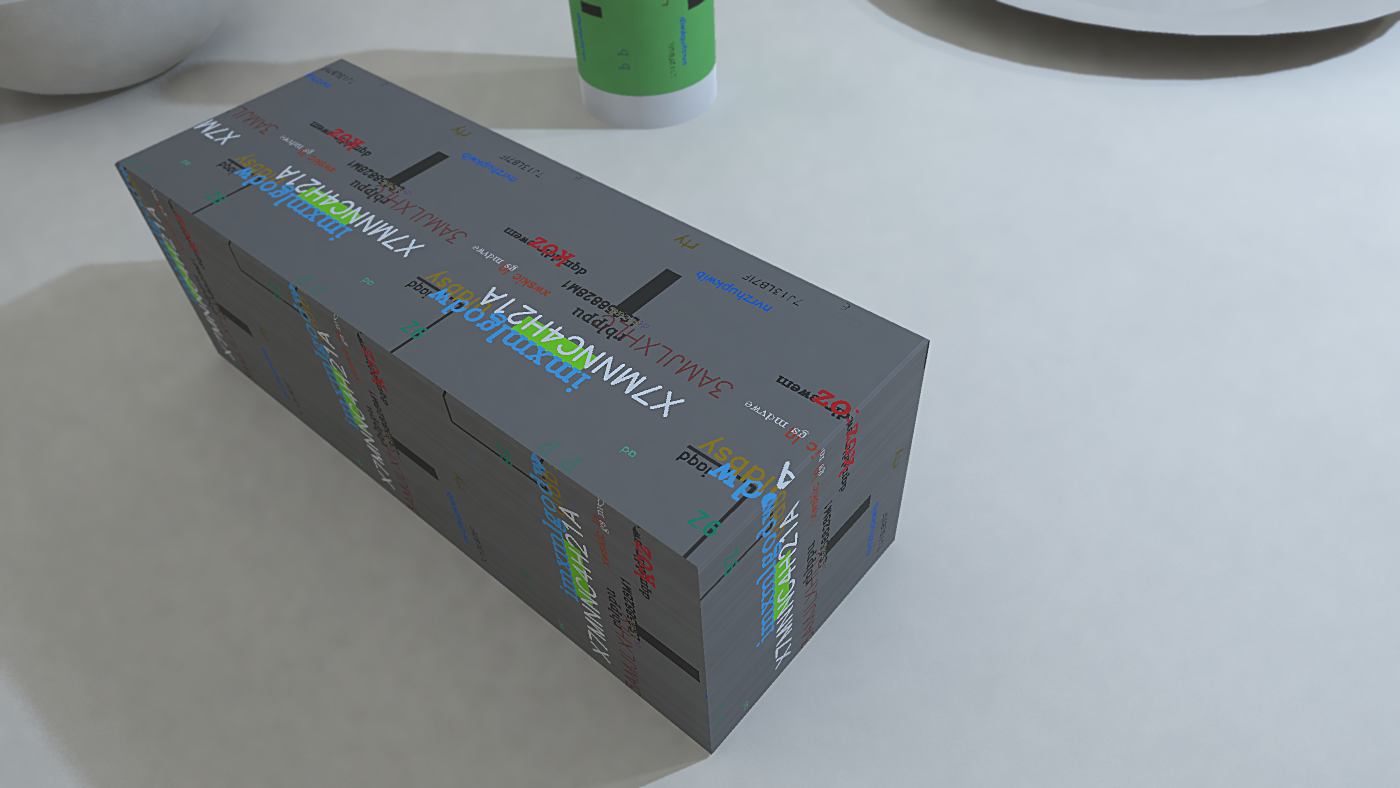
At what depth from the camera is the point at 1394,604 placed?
9.13 inches

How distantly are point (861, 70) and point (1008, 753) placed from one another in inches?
12.16

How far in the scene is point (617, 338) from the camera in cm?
20.2

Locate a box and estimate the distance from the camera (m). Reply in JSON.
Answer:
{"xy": [550, 375], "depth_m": 0.195}

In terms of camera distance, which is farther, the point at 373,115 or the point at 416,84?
the point at 416,84

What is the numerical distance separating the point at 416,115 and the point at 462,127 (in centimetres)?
1.6

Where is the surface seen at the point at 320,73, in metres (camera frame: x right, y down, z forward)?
(-0.115, -0.097, 0.290)

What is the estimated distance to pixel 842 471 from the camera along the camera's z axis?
0.194 m

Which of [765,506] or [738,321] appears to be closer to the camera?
[765,506]

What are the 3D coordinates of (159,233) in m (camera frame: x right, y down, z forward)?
(-0.152, -0.045, 0.271)

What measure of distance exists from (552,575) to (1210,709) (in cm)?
15.0

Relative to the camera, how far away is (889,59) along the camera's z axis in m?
0.431

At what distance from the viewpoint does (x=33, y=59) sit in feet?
1.276

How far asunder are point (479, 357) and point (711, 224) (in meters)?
0.167

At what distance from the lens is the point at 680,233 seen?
22.7 cm

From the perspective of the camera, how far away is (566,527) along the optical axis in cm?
19.0

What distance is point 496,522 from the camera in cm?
21.8

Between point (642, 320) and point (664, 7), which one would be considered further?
point (664, 7)
